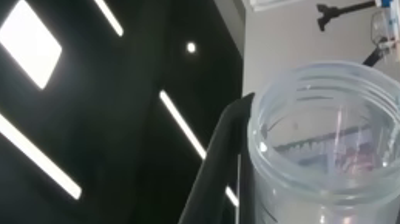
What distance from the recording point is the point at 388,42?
9.687 ft

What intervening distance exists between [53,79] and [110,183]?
1034 mm

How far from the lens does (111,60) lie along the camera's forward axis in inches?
197.10

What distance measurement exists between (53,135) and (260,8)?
2294 millimetres

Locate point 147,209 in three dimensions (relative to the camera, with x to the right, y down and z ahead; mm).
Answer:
(-493, 953, 4958)

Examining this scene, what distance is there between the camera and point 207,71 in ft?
19.62

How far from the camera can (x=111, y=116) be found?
485.9 cm

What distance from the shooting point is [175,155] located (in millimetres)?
5378

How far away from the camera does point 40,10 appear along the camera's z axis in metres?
4.57

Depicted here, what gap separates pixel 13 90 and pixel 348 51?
2732mm

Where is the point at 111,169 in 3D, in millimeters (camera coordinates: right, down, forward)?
(-786, 529, 4730)

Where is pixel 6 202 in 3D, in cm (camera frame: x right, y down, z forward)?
(-142.2, 68.8, 394.9)

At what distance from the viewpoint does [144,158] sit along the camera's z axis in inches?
198.61

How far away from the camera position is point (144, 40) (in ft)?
17.59

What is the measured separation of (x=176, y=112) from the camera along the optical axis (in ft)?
18.07
